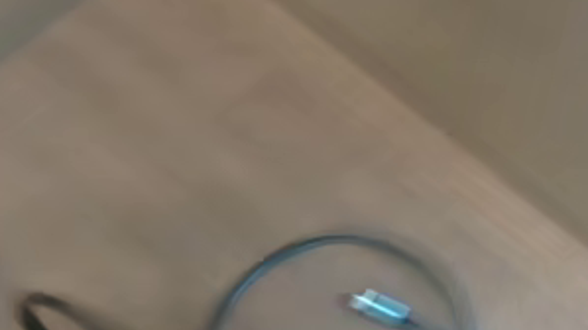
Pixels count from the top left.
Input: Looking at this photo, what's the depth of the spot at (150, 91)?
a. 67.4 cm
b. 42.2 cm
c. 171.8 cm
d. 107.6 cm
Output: b
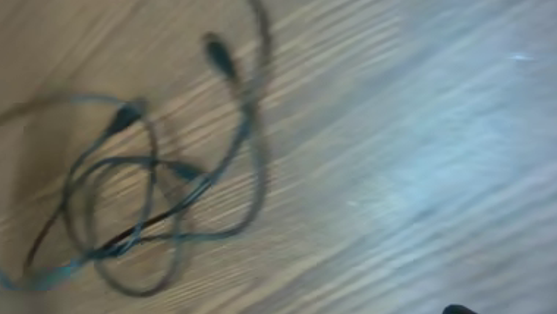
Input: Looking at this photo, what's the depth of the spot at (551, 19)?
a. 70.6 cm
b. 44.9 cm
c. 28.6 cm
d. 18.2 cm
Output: c
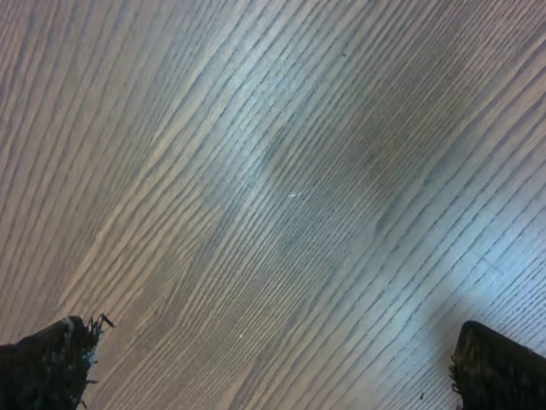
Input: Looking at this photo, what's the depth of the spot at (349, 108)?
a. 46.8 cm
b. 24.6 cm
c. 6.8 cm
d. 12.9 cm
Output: b
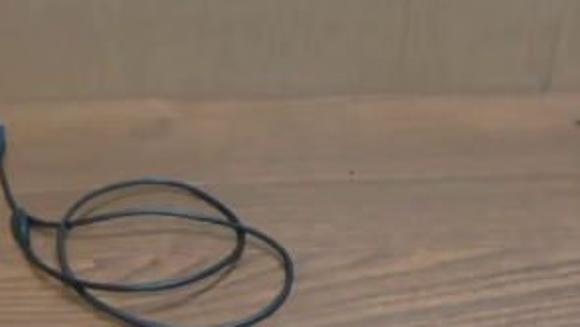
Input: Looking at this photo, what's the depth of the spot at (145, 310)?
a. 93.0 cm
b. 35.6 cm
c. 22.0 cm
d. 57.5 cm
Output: b
